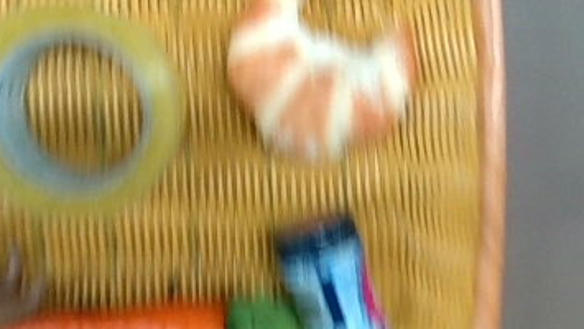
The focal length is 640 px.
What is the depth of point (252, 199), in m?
0.38
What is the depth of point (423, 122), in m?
0.35
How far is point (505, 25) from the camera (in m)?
0.36
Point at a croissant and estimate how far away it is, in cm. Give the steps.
Pixel: (319, 94)
Opposite edges: (231, 42), (402, 116)
Size in the image = √((402 - 231)² + (116 - 42)²) = 186 px
Actual size ≈ 9.7 cm
Depth = focal length · actual size / size in the image = 640 · 9.7 / 186 = 33.4 cm
